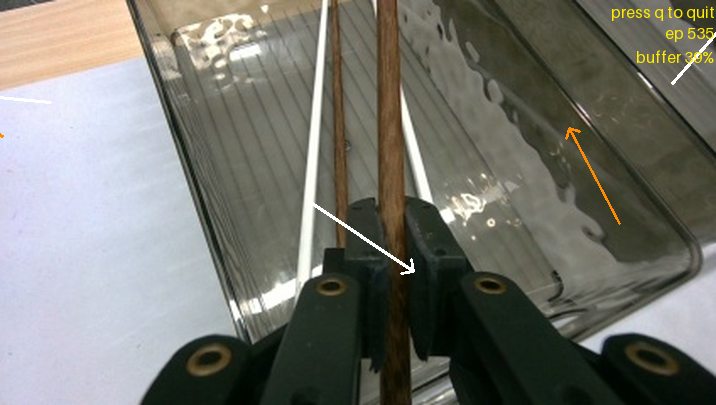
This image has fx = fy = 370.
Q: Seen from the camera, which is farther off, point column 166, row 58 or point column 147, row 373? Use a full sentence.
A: As for point column 166, row 58 and point column 147, row 373, the farther away is point column 166, row 58.
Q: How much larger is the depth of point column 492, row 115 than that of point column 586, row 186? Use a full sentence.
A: The additional distance from the camera to point column 492, row 115, beyond point column 586, row 186, is 4.0cm.
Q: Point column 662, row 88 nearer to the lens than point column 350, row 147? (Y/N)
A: N
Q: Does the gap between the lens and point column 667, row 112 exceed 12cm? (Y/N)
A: Y
